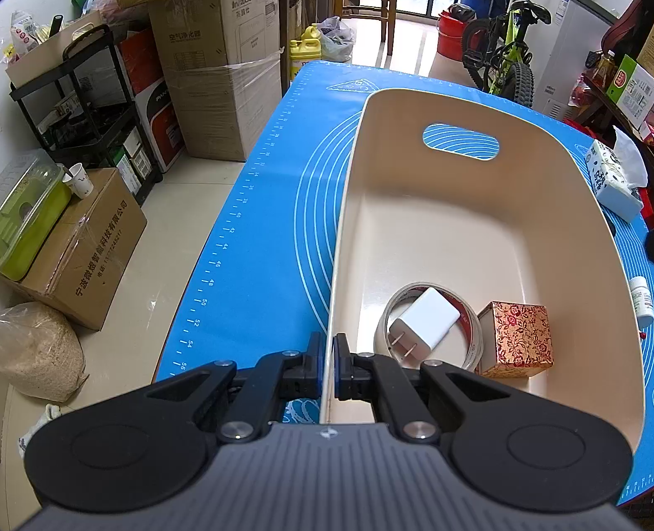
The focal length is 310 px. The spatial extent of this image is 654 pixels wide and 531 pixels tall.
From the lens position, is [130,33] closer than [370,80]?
No

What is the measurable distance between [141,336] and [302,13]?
159.8cm

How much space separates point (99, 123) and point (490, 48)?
5.279ft

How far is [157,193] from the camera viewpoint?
945 mm

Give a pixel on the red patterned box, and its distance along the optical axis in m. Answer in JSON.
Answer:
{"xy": [519, 339], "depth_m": 0.200}

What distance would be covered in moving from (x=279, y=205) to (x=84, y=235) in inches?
24.24

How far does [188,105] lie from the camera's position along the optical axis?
2.734 ft

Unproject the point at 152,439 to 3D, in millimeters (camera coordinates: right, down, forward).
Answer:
(-37, 36, 50)

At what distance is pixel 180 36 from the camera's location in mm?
613

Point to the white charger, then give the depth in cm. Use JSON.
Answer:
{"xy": [425, 320], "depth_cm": 22.5}

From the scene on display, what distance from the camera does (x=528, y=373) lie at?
0.202m

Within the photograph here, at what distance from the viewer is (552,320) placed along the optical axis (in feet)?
0.734

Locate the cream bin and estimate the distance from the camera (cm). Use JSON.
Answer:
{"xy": [467, 227], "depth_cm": 30.5}

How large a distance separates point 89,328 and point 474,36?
7.089 feet

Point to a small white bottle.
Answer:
(640,300)

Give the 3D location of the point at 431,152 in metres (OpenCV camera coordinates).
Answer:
(0.103, -0.112, 0.282)

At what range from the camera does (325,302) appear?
0.854ft

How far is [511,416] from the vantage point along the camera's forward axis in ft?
0.185

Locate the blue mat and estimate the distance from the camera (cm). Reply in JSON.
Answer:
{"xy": [263, 227], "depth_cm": 29.9}

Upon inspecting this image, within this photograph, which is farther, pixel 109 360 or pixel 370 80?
pixel 109 360

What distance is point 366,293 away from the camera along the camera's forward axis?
262 mm

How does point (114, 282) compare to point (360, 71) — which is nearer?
point (360, 71)
